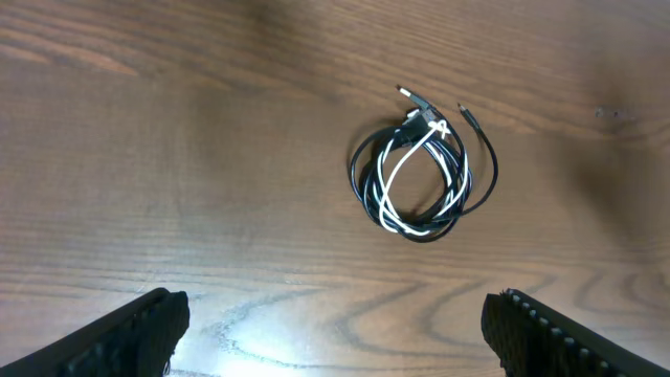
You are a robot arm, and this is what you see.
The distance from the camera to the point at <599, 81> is 18.6 inches.
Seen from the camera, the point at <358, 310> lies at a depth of 13.4 inches.
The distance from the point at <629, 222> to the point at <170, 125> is 23.8 inches.
